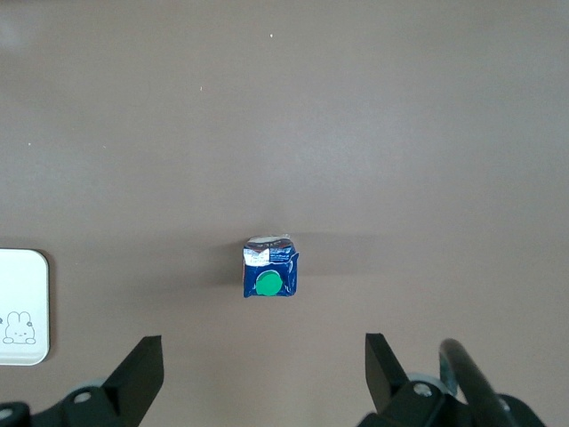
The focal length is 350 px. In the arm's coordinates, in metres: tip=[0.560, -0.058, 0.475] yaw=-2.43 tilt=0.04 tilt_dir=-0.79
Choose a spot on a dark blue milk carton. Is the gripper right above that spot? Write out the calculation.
Dark blue milk carton: pixel (269, 255)
Where the gripper would land: (279, 228)
Offset right in the picture ~ -0.010 m
Offset up in the picture ~ -0.014 m
Picture right, in the arm's axes = (cos(yaw), sin(yaw)) = (cos(-2.43), sin(-2.43)) = (-0.757, -0.653)
Picture up, in the arm's axes = (-sin(yaw), cos(yaw)) = (0.653, -0.757)
Move = offset right * picture right + offset up * picture up = -0.010 * (-0.757, -0.653) + (-0.014) * (0.653, -0.757) = (-0.002, 0.017) m
Target = tip + move = (0.560, -0.058) + (-0.002, 0.017) = (0.558, -0.041) m
Distance to move = sqrt((-0.002)**2 + 0.017**2) = 0.017 m
Lined up (within 0.02 m)? 0.017 < 0.02, so yes
